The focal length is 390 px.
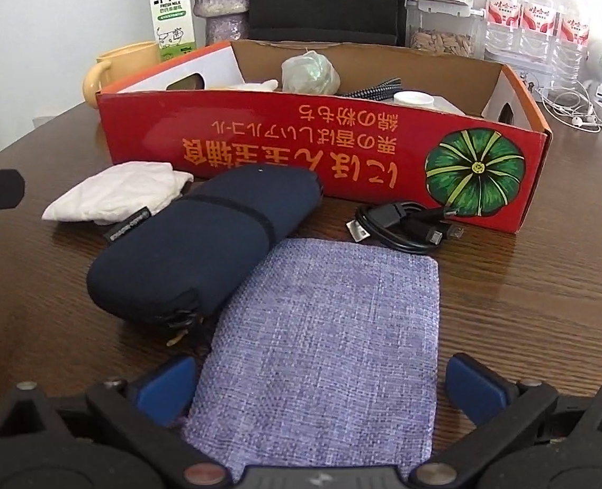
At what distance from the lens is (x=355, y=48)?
0.40 m

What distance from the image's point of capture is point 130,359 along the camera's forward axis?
0.17 m

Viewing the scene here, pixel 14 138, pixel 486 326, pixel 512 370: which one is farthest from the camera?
pixel 14 138

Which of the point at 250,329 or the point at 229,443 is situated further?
the point at 250,329

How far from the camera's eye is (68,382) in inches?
6.03

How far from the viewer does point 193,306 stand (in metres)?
0.15

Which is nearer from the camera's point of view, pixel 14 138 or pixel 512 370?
pixel 512 370

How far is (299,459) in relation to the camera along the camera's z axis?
0.389ft

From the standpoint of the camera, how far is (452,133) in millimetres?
203

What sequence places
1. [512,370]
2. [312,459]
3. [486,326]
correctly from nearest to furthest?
[312,459]
[512,370]
[486,326]

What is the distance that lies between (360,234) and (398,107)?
2.96 inches

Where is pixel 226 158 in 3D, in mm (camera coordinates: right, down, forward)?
(-53, -61, 271)

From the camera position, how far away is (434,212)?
218mm

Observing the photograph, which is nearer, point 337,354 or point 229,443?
point 229,443

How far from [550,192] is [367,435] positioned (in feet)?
0.85

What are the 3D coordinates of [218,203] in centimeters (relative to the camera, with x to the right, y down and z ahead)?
(-4.1, -2.1, 19.4)

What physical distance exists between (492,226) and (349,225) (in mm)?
95

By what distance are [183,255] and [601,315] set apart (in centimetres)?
21.9

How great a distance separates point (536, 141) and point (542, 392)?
16.2 centimetres

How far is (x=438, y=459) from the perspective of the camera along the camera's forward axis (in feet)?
0.19

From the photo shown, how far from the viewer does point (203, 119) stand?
0.26m

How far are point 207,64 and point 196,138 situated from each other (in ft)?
0.63

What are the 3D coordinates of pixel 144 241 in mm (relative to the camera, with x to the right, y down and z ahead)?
(-72, -2, 173)
